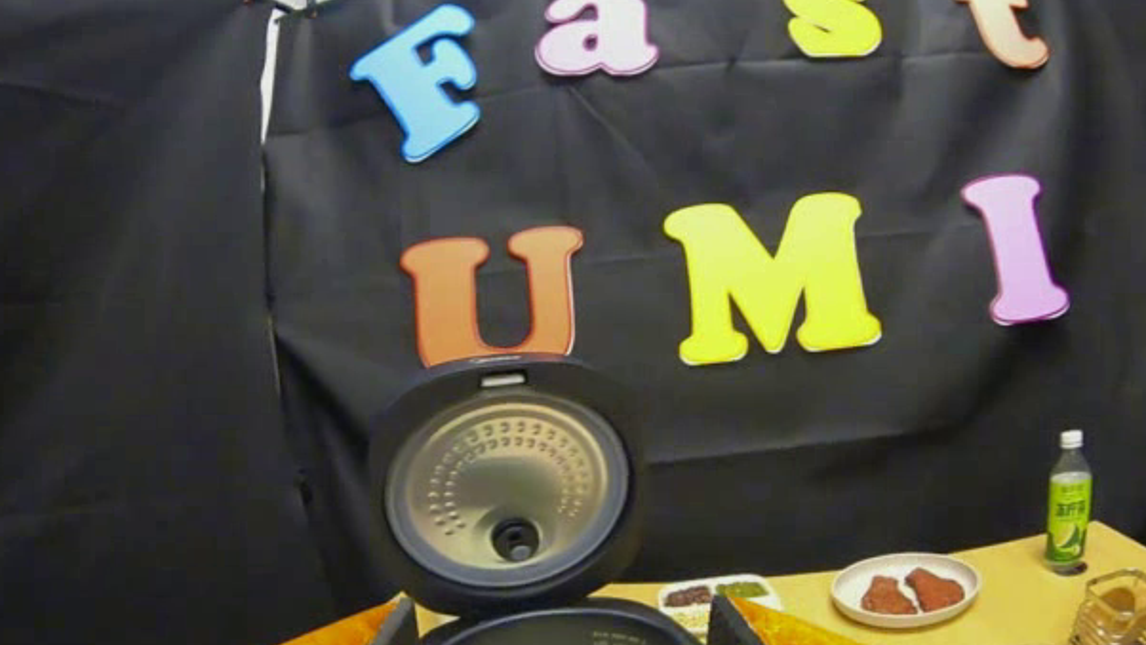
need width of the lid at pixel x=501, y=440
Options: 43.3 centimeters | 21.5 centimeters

21.5 centimeters

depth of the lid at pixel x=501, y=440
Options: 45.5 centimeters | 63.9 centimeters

45.5 centimeters

